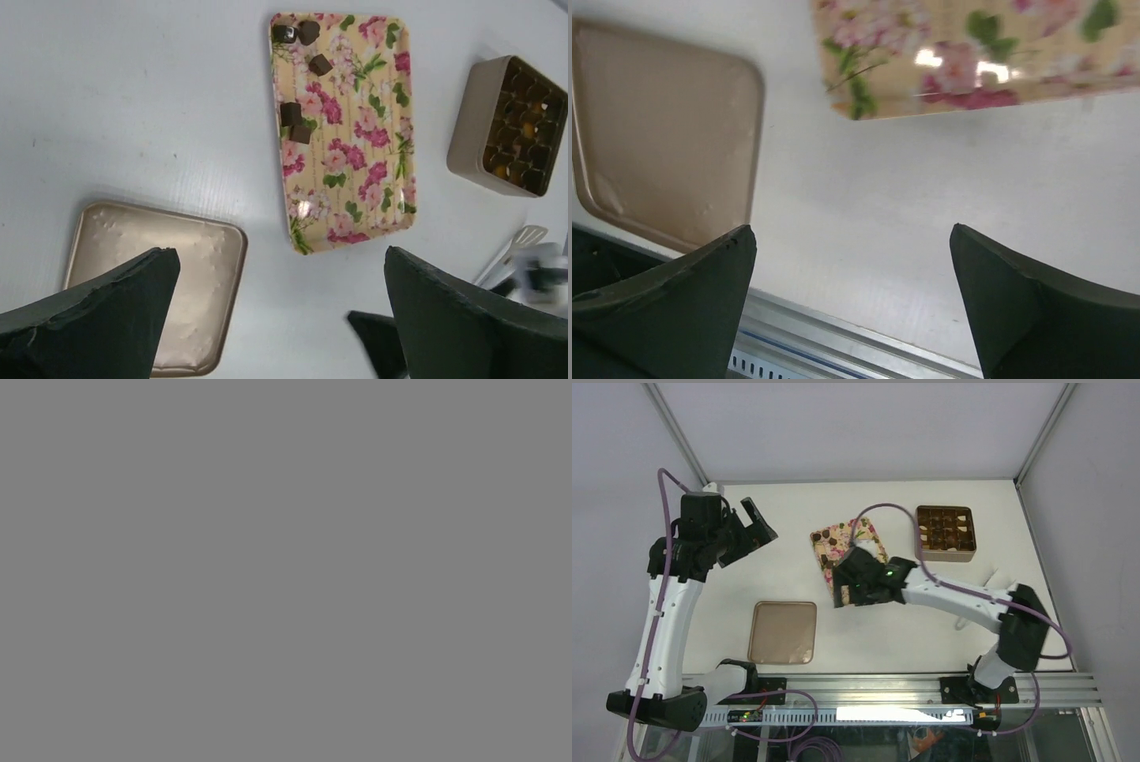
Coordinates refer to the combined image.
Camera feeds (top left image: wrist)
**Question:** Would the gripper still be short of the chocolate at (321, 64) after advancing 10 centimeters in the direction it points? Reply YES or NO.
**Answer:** YES

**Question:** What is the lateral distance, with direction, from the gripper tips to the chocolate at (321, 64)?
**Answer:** 4.8 centimeters right

